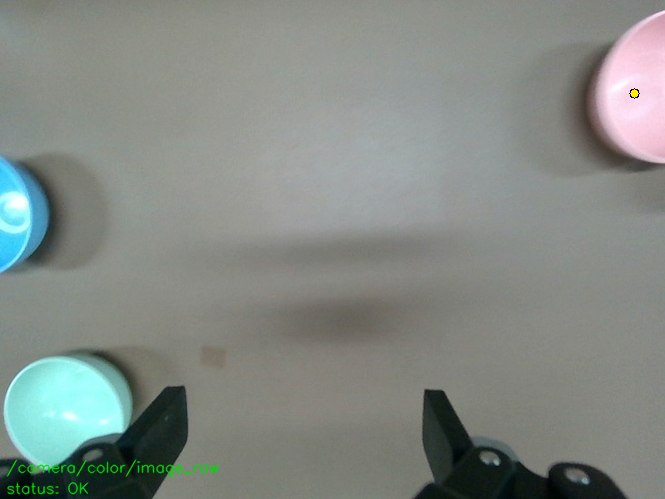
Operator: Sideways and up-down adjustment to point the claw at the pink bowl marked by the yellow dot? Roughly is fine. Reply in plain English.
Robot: 314 mm to the right and 190 mm up in the tool frame.
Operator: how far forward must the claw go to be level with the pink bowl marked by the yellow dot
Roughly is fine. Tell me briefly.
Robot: Around 257 mm forward.
